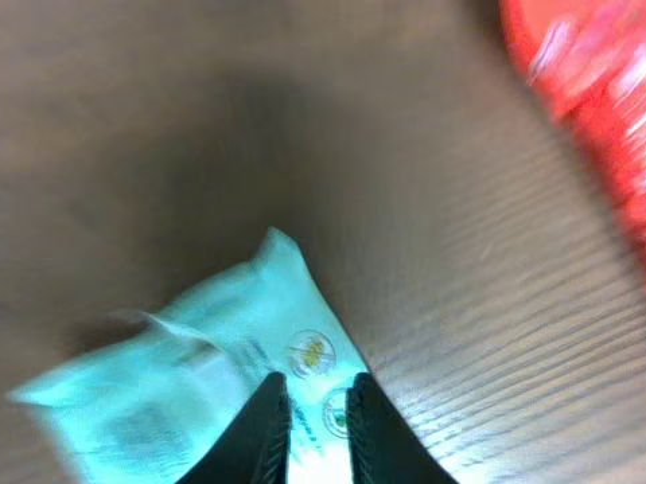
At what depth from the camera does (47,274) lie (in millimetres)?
137

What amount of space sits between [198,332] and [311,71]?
92 millimetres

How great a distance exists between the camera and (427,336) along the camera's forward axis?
0.14 meters

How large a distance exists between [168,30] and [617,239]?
0.17 m

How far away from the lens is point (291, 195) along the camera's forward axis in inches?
5.69

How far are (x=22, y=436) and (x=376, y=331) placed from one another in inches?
4.60

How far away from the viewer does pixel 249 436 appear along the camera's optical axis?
0.234 feet

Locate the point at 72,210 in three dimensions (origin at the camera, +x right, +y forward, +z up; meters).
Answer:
(-0.081, 0.139, 0.010)

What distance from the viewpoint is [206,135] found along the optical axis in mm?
143

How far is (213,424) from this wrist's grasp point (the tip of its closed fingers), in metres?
0.04

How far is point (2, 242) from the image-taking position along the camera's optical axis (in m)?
0.14

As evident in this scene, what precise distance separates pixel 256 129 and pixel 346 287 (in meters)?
0.06

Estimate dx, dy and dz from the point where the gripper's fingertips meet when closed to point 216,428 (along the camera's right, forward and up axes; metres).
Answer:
(-0.028, 0.029, -0.019)

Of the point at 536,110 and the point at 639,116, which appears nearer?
the point at 639,116

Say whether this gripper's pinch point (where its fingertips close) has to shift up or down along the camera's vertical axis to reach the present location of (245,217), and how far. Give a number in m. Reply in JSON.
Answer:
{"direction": "up", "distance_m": 0.042}

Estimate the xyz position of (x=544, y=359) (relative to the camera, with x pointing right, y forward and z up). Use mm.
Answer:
(74, 148, -40)

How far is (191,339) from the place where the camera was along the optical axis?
12.7 centimetres

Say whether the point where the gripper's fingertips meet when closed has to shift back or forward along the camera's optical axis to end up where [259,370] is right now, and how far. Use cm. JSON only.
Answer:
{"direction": "forward", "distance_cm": 3.2}

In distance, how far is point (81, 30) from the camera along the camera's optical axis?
14.2 centimetres

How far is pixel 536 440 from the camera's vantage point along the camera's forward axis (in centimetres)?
14.6

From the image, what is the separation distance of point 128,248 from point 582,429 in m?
0.16

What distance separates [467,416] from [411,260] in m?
0.06

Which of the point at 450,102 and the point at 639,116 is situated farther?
the point at 450,102

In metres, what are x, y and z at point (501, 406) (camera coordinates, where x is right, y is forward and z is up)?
(0.059, 0.146, -0.055)
